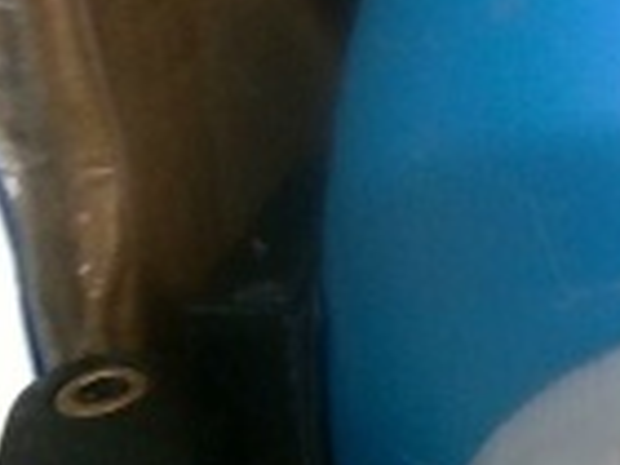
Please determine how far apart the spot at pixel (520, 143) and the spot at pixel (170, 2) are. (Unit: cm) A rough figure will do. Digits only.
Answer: 4
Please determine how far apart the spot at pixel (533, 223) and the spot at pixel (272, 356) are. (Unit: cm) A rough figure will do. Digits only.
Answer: 2
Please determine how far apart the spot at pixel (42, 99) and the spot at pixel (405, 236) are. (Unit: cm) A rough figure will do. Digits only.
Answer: 3
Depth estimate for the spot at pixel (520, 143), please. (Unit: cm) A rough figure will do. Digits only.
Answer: 7
